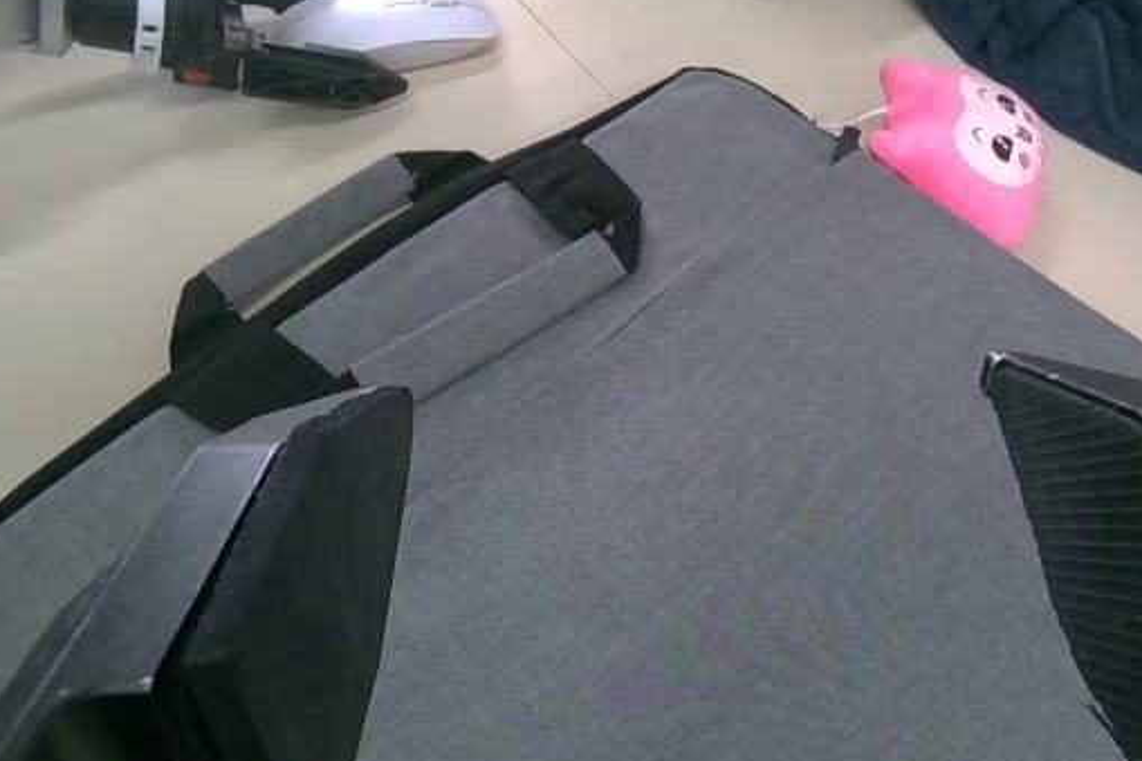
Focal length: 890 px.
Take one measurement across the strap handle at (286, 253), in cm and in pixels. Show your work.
True size ≈ 13.9 cm
Edge pixels: (173, 329), (441, 152)
Apparent size = sqrt((441 - 173)^2 + (329 - 152)^2) = 321 px
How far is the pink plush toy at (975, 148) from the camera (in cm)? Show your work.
True size ≈ 8.5 cm
Edge pixels: (885, 89), (1040, 191)
Apparent size = sqrt((1040 - 885)^2 + (191 - 89)^2) = 186 px
Distance = focal length * true size / apparent size = 890 * 8.5 / 186 = 40.7 cm
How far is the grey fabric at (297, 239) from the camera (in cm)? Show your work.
True size ≈ 9.7 cm
Edge pixels: (218, 289), (407, 172)
Apparent size = sqrt((407 - 218)^2 + (289 - 172)^2) = 222 px
Distance = focal length * true size / apparent size = 890 * 9.7 / 222 = 38.9 cm
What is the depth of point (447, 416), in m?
0.28
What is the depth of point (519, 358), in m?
0.29
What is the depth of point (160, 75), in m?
0.43
